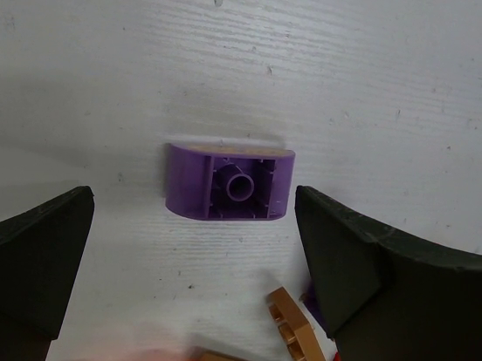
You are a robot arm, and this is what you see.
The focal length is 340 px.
Which side would I find the brown lego seen at (294,328) on relative to my fingers, left or right? Answer in JSON.
Answer: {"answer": "right"}
What is the distance between the camera and the brown lego seen at (294,328) (cm)? Answer in JSON.
Answer: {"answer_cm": 17}
